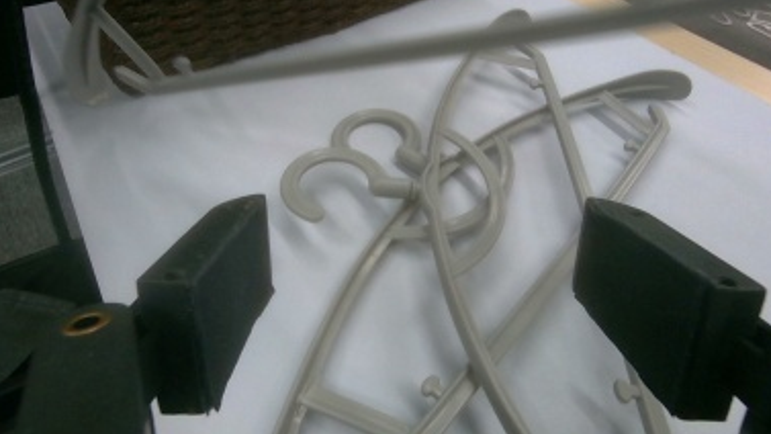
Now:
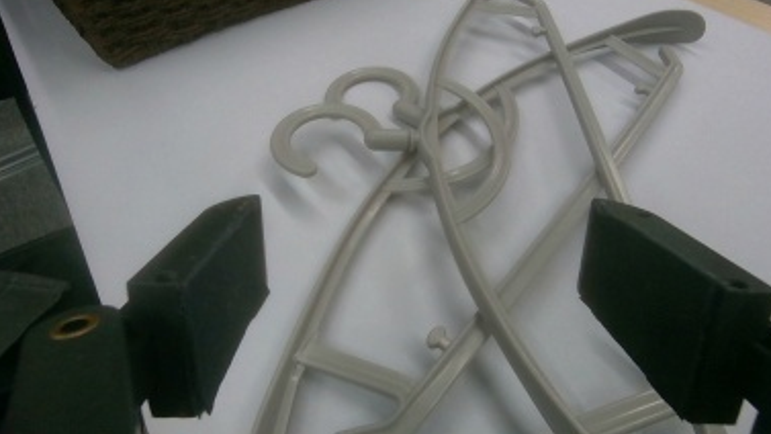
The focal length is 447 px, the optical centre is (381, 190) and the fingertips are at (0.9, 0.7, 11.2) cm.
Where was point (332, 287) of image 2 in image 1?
[335, 331]
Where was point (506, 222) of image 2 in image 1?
[499, 274]
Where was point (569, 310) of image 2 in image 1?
[555, 363]
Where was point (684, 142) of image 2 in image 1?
[667, 199]
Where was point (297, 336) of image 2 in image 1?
[301, 379]
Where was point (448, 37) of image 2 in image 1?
[452, 83]
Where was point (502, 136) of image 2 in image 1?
[497, 186]
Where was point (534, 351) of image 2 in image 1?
[518, 400]
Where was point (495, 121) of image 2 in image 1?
[491, 172]
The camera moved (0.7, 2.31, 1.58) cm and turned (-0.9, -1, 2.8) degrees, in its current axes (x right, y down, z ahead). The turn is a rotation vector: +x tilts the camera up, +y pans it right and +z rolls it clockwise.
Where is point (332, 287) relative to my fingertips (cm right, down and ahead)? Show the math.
Match in image 1: (335, 331)
Lens distortion: small
Without the rotation = (335, 331) rotated by (0.9, 1, -2.8) degrees = (350, 325)
Disparity in y = 325 - 287 = 38 px
Pixels from centre = 325 - 190 = 135 px
Depth = (focal length × move down - pixels from centre × move ahead) / disparity = (447 × 2.31 - 135 × 1.58) / 38 = (1032.57 - 213.3) / 38 = 819.27 / 38 = 21.6 cm
Right of the camera = (x - centre x) × depth / focal length = (332 - 381) × 21.6 / 447 = -2.4 cm
Down from the camera = (y - centre y) × depth / focal length = (287 - 190) × 21.6 / 447 = 4.7 cm
From the fingertips = (right, down, depth) - fingertips = (-2.4, 4.7, 21.6) - (0.9, 0.7, 11.2) = (-3.3, 4.0, 10.4) cm
Between the fingers? no
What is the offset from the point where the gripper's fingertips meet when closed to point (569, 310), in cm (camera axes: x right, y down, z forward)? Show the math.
Match in image 1: (555, 363)
Lens distortion: small
Without the rotation = (555, 363) rotated by (0.9, 1, -2.8) degrees = (571, 347)
Disparity in y = 347 - 310 = 37 px
Pixels from centre = 347 - 190 = 157 px
Depth = (focal length × move down - pixels from centre × move ahead) / disparity = (447 × 2.31 - 157 × 1.58) / 37 = (1032.57 - 248.06) / 37 = 784.51 / 37 = 21.2 cm
Right of the camera = (x - centre x) × depth / focal length = (569 - 381) × 21.2 / 447 = 8.9 cm
Down from the camera = (y - centre y) × depth / focal length = (310 - 190) × 21.2 / 447 = 5.7 cm
From the fingertips = (right, down, depth) - fingertips = (8.9, 5.7, 21.2) - (0.9, 0.7, 11.2) = (8.0, 5.0, 10.0) cm
Between the fingers? no
